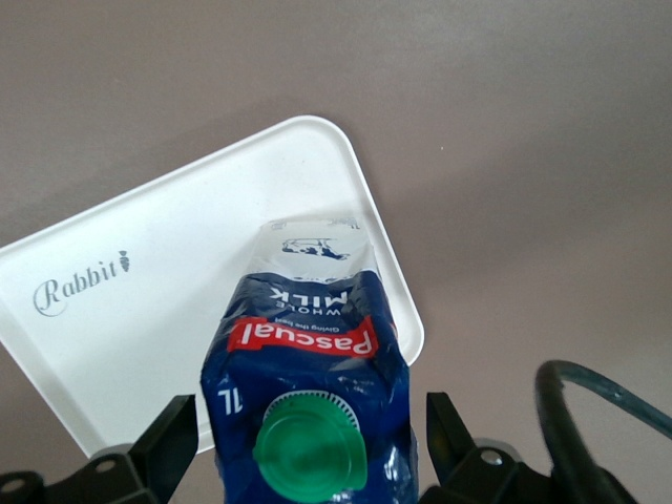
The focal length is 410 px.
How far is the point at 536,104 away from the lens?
0.297 meters

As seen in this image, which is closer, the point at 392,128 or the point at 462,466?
the point at 462,466

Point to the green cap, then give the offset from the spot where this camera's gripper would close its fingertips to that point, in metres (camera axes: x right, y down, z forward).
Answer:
[310, 453], offset (0.003, -0.002, -0.047)

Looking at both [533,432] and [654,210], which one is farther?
[533,432]

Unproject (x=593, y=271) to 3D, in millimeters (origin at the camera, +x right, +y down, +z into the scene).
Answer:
(214, 15, 338)

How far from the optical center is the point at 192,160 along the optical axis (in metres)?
0.287

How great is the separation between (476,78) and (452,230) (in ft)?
0.369

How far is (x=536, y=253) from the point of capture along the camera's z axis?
13.01 inches

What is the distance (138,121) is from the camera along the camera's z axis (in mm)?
280

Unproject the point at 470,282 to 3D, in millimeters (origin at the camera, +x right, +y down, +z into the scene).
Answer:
(109, 24, 335)

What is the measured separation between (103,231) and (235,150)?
0.367 feet

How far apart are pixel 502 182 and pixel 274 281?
0.698ft

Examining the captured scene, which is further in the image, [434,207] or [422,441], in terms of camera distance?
[422,441]

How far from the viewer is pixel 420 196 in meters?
0.312

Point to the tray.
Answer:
(159, 316)

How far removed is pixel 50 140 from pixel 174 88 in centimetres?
9.4

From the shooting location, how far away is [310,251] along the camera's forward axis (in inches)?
8.90

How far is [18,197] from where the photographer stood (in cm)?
28.8

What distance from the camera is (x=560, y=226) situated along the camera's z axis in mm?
325
